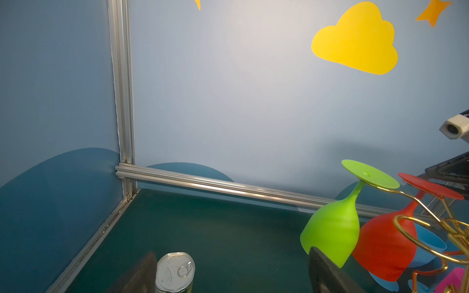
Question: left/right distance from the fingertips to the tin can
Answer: 4.2 in to the left

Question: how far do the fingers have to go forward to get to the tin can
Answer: Approximately 5.6 in

